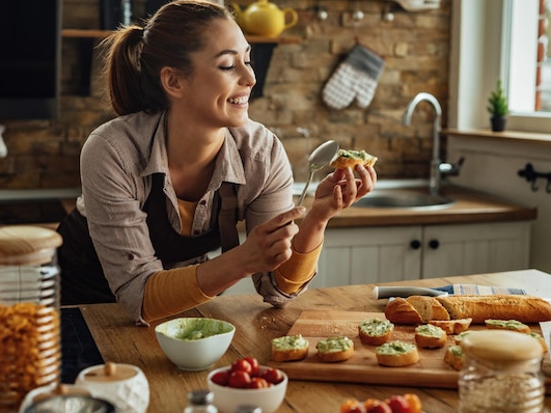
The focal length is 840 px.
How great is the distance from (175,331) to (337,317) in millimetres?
404

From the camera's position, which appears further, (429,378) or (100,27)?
(100,27)

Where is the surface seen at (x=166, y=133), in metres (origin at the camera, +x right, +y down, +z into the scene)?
(-0.27, -0.18, 2.12)

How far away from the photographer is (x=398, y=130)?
13.2ft

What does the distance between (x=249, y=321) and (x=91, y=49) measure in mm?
1890

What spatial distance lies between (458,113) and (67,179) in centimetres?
183

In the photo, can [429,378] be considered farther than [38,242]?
Yes

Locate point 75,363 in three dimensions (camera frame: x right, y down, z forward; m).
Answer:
(-0.37, 0.29, 1.56)

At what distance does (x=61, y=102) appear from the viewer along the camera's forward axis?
11.4 feet

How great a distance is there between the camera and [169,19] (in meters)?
2.07

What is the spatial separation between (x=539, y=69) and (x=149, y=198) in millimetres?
2375

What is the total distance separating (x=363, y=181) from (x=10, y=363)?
965 mm

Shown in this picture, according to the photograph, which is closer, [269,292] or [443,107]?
[269,292]

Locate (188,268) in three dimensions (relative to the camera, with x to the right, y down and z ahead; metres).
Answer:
(-0.19, 0.14, 1.85)

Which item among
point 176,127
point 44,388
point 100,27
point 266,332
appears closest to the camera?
point 44,388

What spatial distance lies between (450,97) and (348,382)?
9.14 ft

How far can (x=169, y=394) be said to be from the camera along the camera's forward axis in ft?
4.68

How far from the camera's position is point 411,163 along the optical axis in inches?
161

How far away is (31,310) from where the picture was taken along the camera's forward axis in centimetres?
126

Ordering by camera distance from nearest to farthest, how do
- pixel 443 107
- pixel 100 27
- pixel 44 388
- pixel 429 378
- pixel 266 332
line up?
pixel 44 388
pixel 429 378
pixel 266 332
pixel 100 27
pixel 443 107

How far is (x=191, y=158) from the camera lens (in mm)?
2132

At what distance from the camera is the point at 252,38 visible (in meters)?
3.47

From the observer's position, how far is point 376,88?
3925 millimetres
